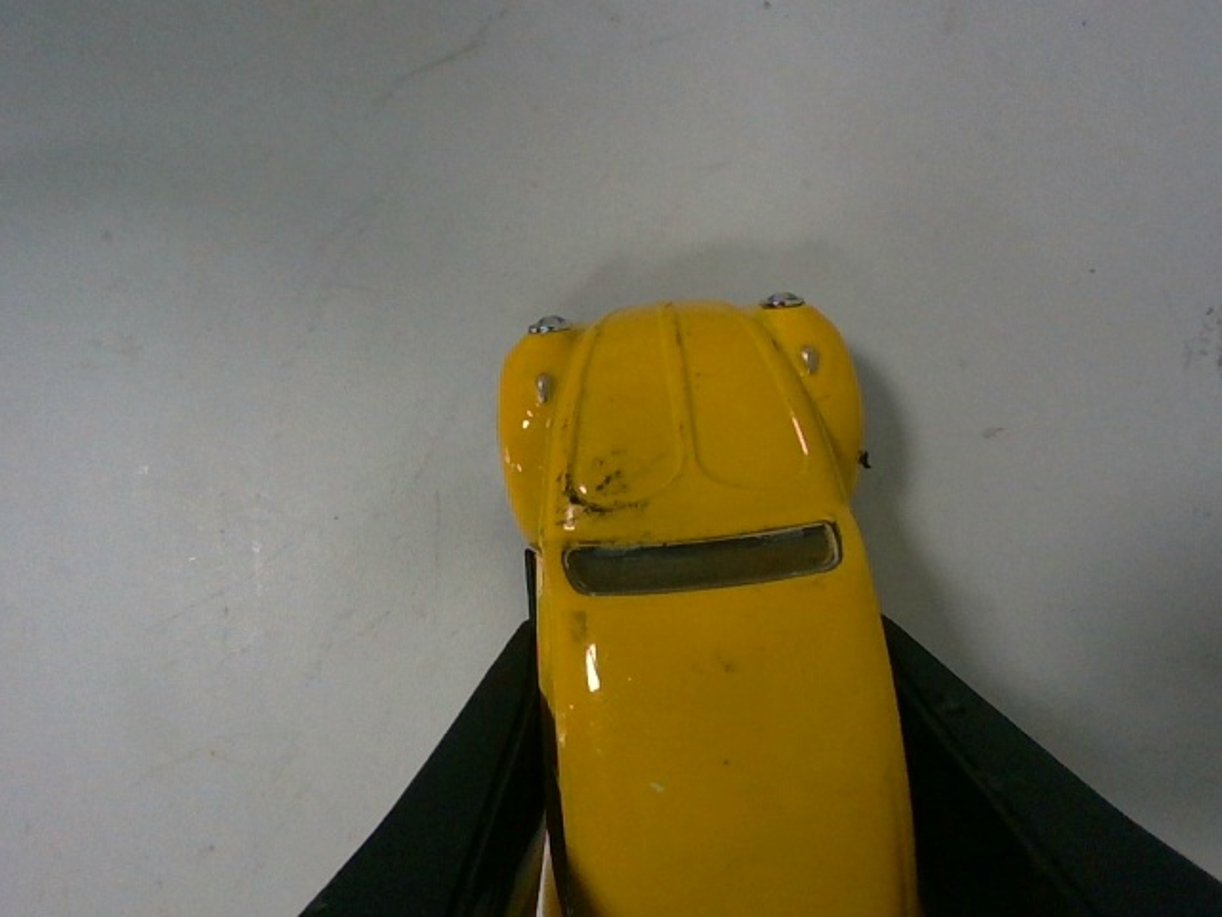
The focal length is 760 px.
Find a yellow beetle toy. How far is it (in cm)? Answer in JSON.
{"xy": [695, 574], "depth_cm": 8.2}
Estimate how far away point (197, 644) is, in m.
0.114
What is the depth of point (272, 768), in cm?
11.0
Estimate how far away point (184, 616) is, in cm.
11.4
